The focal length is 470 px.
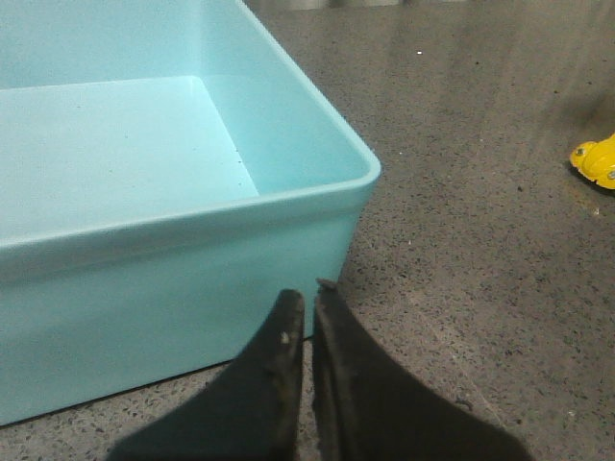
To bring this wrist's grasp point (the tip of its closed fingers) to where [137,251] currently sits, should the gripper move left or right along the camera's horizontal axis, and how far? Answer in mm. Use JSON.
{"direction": "left", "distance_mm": 52}

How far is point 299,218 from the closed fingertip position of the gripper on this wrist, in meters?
0.057

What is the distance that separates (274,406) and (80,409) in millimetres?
172

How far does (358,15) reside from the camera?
60.3 cm

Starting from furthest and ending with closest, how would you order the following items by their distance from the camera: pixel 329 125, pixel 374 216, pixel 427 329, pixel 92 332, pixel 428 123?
1. pixel 428 123
2. pixel 374 216
3. pixel 427 329
4. pixel 329 125
5. pixel 92 332

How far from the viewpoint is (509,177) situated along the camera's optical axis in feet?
1.184

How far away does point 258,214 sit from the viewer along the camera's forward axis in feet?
0.509

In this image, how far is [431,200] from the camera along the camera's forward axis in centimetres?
33.0

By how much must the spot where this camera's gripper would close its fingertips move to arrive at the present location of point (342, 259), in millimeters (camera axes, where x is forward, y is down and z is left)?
(77, -13, -15)

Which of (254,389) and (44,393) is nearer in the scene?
(254,389)

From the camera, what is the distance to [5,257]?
0.130 metres

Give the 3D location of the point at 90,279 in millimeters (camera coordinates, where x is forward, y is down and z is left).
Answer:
(147, 21, 67)

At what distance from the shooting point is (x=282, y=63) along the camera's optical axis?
239 millimetres

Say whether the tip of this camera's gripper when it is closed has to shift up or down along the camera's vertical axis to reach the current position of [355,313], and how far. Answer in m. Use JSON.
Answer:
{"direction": "down", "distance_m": 0.021}

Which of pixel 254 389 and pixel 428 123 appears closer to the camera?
pixel 254 389

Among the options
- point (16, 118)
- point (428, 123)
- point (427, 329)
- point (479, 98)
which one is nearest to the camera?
point (427, 329)

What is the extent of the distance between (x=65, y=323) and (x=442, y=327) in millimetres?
177

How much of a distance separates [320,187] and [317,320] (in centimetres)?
6.9

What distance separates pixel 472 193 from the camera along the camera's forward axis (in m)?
0.340

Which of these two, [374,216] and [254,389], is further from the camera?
[374,216]

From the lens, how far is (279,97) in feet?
0.824

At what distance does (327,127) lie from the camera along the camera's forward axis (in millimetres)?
202

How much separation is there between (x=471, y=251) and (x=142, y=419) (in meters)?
0.204

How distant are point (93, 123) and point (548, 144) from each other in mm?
365

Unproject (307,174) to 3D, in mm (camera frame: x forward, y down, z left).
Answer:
(229, -18, 0)

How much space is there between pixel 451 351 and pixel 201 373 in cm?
12.1

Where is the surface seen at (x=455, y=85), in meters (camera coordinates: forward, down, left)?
(0.475, -0.125, -0.147)
